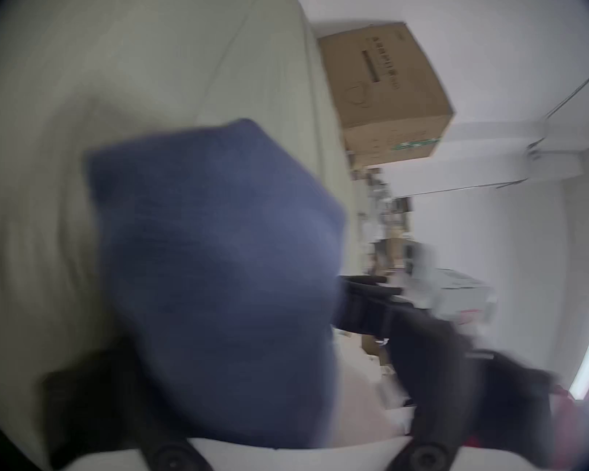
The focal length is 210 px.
Q: What's the camera's distance to the surface at [277, 139]?
A: about 7.3 inches
Q: Is it the surface at [412, 60] or the surface at [255, 99] that's farther from the camera?
A: the surface at [412, 60]
Q: The surface at [200, 60] or the surface at [467, 205]: which one is nearer the camera?
A: the surface at [200, 60]
